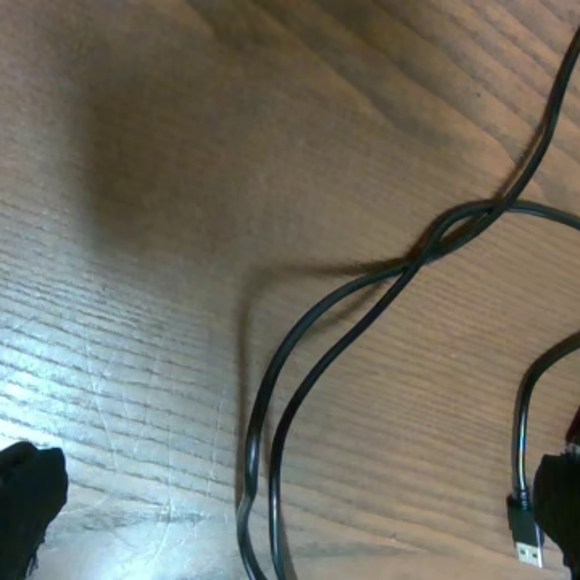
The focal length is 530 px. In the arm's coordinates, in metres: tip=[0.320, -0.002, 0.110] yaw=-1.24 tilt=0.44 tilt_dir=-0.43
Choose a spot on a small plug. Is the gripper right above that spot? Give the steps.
Small plug: pixel (530, 548)
Spot straight below the gripper: (207, 332)
Error right in the picture ≈ 0.162 m
Error up in the picture ≈ -0.122 m
Picture right, in the arm's axes = (cos(yaw), sin(yaw)) = (cos(-1.24), sin(-1.24)) = (0.325, -0.946)
Picture up, in the arm's axes = (-sin(yaw), cos(yaw)) = (0.946, 0.325)
Move = error right × picture right + error up × picture up = 0.162 × (0.325, -0.946) + (-0.122) × (0.946, 0.325) = (-0.063, -0.193) m
New position = tip + move = (0.320, -0.002) + (-0.063, -0.193) = (0.257, -0.195) m
Distance to move = √((-0.063)² + (-0.193)²) = 0.203 m
Lined up (within 0.02 m)? 0.203 ≥ 0.02, so no
